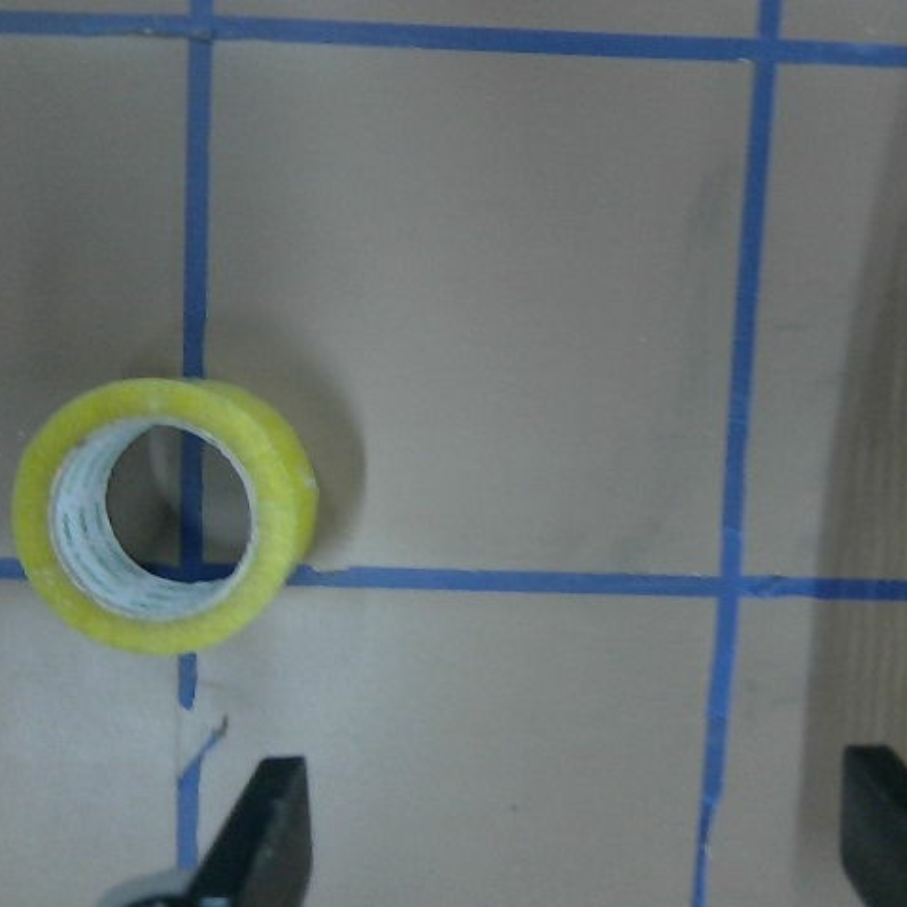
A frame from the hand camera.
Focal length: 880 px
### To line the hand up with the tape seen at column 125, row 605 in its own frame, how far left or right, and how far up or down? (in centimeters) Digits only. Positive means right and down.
-16.4, 2.1

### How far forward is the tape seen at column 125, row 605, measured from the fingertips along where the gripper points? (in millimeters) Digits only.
185

